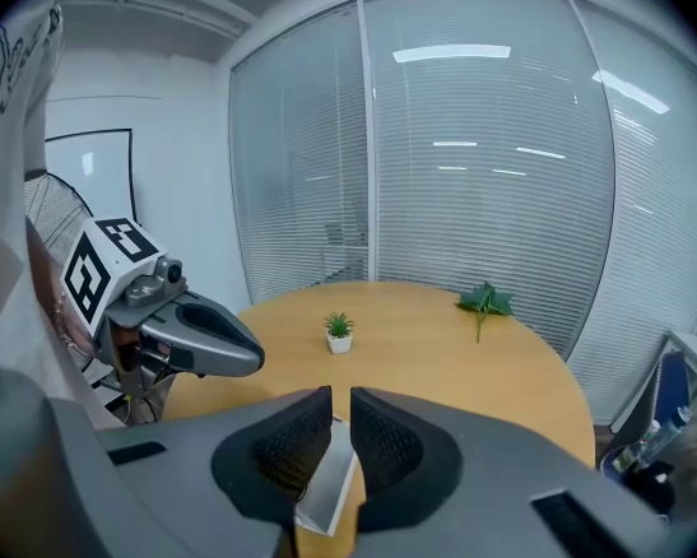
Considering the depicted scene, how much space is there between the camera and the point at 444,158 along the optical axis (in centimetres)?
75.6

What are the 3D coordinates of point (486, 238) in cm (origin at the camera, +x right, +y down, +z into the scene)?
(61.7, -18.7, 76.3)

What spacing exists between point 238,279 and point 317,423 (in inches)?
75.00

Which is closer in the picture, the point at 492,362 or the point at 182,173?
the point at 492,362

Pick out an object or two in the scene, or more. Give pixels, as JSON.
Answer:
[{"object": "case", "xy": [326, 484]}]

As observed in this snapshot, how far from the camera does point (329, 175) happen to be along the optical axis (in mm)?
1025

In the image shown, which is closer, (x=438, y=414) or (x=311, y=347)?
(x=438, y=414)

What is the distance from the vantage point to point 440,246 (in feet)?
2.843

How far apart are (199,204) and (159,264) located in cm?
178.1

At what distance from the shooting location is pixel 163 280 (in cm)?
13.5

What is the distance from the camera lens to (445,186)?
789 mm

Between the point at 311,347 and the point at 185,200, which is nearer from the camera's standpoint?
the point at 311,347

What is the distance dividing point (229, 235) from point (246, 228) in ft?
0.985

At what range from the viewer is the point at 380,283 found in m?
0.935

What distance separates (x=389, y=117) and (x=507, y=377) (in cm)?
112.8

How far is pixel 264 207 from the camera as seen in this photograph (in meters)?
1.309

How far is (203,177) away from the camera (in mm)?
1348

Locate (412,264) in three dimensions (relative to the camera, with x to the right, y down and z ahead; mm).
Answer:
(321, -75, 949)
